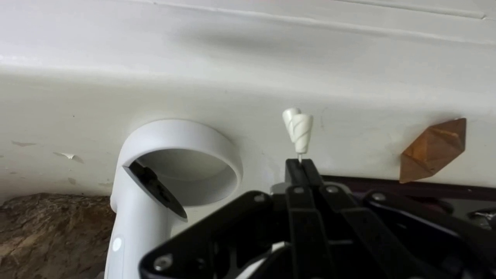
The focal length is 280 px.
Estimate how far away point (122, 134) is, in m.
0.213
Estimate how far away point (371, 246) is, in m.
0.086
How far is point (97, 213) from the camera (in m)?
0.264
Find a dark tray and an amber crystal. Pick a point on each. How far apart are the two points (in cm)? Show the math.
Dark tray: pixel (360, 183), depth ≈ 27.0 cm
Amber crystal: pixel (431, 151), depth ≈ 21.7 cm
Difference in the image plane ≈ 4.7 cm
Depth difference = 27.0 - 21.7 = 5.3 cm
Distance = √(difference in the image plane² + depth difference²) = √(4.7² + 5.3²) = 7.1 cm
